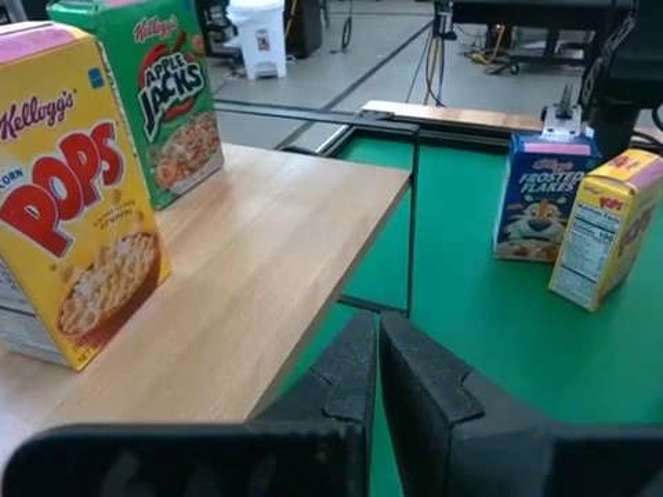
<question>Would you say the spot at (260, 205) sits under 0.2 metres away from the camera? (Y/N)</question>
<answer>N.</answer>
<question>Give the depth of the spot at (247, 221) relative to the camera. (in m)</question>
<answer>Maybe 0.279 metres.</answer>
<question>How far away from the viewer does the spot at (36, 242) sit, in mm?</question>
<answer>Depth: 165 millimetres.</answer>
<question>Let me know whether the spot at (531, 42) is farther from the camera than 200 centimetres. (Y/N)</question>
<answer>Y.</answer>
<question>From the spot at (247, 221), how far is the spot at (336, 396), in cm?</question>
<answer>Close to 22.4 centimetres.</answer>
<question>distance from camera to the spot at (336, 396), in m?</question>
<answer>Approximately 0.065 metres.</answer>
